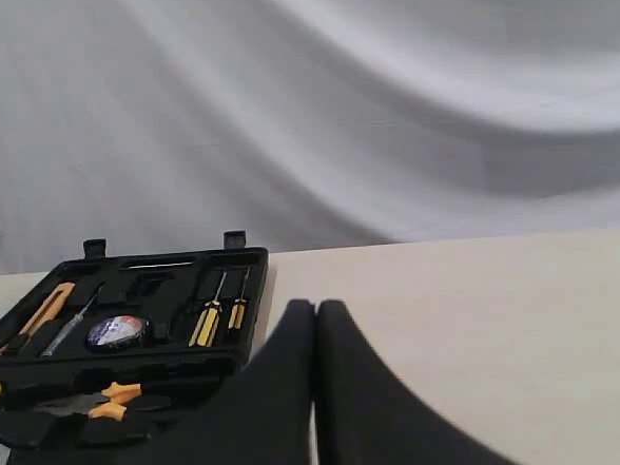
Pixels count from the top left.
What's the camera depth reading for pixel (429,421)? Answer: approximately 71 mm
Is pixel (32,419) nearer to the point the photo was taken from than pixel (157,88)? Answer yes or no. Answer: yes
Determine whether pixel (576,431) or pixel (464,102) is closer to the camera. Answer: pixel (576,431)
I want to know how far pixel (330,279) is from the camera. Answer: approximately 621 mm
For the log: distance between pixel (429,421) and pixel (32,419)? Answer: approximately 424 mm
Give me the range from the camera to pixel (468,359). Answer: approximately 461 mm
